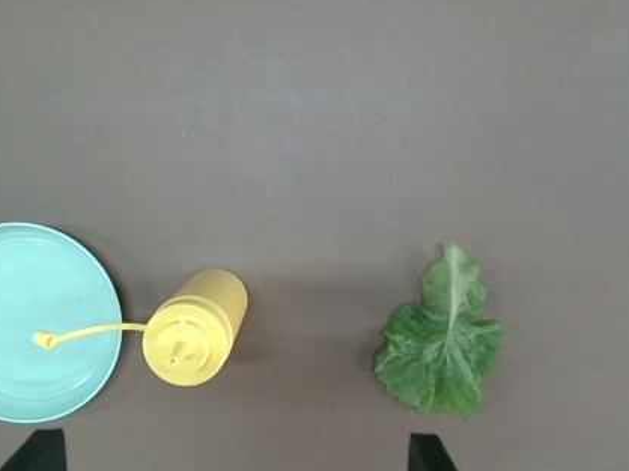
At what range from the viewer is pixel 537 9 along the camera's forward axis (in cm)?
56.3

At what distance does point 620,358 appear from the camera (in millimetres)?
598

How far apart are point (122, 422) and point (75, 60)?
0.364 metres

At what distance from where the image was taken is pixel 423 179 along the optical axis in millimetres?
573

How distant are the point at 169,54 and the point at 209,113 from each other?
6.8 cm

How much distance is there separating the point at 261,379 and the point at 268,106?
27.2 centimetres

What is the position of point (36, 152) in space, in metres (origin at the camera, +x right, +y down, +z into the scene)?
(-0.273, -0.081, 0.556)

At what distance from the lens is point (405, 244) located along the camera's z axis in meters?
0.579

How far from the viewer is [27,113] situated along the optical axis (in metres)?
0.552

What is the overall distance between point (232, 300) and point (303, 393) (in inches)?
5.92

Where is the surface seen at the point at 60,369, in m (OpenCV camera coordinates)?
(-0.255, 0.135, 0.570)

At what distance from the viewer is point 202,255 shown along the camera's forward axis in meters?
0.571

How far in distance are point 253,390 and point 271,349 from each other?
46 mm

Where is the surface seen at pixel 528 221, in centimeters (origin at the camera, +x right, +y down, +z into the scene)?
(20.9, -1.3, 58.1)

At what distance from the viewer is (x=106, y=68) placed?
1.807 ft

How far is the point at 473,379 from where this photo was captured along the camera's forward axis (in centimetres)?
57.5

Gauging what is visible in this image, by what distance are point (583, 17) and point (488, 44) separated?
0.093m

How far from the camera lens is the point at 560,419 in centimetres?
60.2
